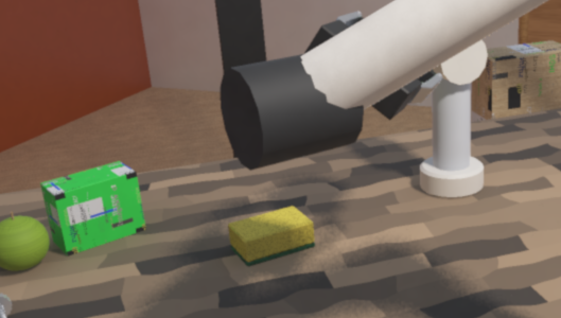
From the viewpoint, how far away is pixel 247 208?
1.05m

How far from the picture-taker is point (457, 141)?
39.63 inches

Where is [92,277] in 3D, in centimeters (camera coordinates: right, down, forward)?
(-22.1, 14.0, 91.0)

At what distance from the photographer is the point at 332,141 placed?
549 millimetres

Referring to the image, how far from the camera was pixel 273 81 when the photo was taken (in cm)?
52.1

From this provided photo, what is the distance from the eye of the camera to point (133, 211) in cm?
100.1

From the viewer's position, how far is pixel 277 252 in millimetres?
906

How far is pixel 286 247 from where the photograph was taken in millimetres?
909

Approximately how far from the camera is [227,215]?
1.04 metres

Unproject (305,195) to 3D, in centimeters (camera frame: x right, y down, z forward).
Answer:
(3.7, 5.3, 107.7)

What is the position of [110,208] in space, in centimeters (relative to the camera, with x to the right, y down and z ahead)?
(-21.6, 6.3, 98.3)

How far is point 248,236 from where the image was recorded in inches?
35.09
